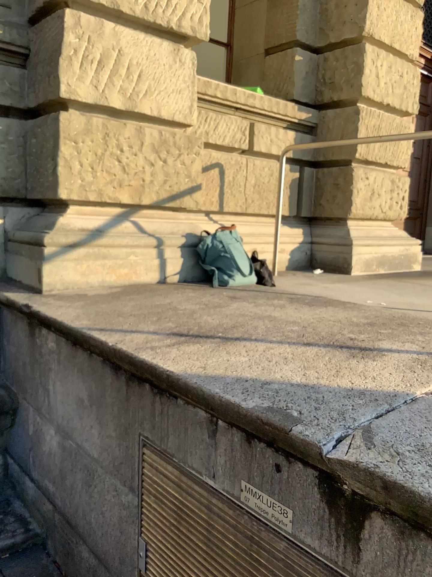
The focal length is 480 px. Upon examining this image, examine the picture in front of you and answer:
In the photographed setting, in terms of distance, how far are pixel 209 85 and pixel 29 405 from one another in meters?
2.56

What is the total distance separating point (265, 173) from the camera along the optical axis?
412 centimetres

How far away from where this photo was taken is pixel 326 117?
4.38 metres

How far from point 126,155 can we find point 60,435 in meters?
1.53

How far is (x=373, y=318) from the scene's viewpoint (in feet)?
6.59

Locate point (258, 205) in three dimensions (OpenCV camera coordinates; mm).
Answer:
(372, -655, 4098)

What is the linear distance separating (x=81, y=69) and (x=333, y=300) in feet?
5.78

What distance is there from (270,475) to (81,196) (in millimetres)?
1899

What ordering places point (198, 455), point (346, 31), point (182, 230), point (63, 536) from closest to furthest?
point (198, 455) → point (63, 536) → point (182, 230) → point (346, 31)

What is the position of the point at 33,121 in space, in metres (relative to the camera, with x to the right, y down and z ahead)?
(-1.00, -0.89, 2.66)

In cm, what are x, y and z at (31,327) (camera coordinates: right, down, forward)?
(-94, 23, 247)

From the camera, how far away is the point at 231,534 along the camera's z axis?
1358 millimetres

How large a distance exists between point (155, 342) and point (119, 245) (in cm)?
120

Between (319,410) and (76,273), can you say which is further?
(76,273)

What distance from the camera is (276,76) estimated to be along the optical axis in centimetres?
444

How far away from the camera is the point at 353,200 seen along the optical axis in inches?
169

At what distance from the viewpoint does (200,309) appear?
81.5 inches

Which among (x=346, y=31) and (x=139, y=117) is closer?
(x=139, y=117)

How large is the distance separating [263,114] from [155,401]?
3.06 m

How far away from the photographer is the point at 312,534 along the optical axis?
1130mm

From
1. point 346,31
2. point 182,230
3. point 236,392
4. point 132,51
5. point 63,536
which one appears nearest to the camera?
point 236,392

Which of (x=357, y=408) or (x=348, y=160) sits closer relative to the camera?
(x=357, y=408)

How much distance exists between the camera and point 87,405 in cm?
203
